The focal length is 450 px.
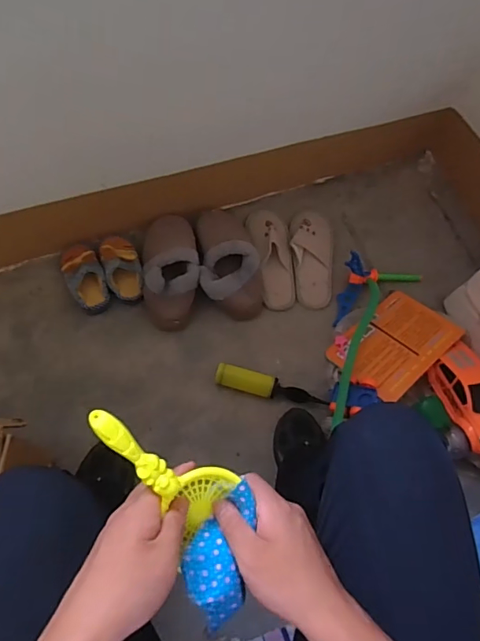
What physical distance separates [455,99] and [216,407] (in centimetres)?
92.8

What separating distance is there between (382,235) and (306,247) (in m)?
0.23

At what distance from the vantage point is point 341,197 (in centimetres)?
117.2

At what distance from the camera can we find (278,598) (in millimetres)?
347

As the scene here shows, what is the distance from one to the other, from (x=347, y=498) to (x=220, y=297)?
1.982ft

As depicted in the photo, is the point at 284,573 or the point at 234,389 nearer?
the point at 284,573

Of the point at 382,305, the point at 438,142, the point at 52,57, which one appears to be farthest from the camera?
the point at 438,142

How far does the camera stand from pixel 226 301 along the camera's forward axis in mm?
975

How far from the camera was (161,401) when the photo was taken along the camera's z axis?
3.019 ft

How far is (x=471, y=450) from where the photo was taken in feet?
2.82

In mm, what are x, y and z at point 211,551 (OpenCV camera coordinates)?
(-24, 195, 384)

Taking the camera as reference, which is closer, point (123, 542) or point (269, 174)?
point (123, 542)

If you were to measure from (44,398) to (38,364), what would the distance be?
0.08 meters

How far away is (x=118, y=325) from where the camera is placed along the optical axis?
969 millimetres

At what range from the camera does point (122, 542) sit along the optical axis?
337 millimetres

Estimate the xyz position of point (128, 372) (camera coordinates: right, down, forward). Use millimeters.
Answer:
(-228, 106, 930)

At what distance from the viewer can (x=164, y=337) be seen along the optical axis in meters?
0.96

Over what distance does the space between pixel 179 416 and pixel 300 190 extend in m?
0.66

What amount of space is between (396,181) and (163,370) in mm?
774

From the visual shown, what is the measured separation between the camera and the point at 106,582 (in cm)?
31.7

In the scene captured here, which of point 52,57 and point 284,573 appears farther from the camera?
point 52,57

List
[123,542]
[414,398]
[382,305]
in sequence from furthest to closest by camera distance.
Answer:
[382,305] → [414,398] → [123,542]

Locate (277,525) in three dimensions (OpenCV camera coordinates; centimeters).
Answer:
(3.1, 17.0, 37.5)
